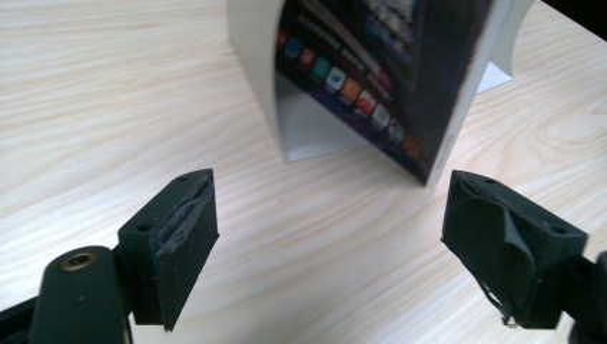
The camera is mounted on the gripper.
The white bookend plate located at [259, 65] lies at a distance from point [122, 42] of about 0.12 m.
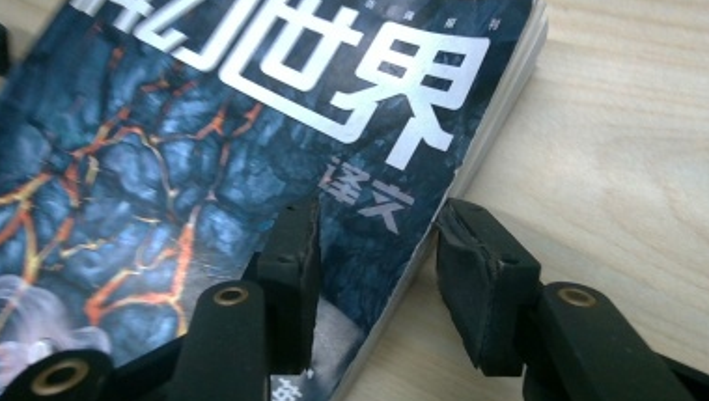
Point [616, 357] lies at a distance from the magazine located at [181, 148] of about 0.11 m.
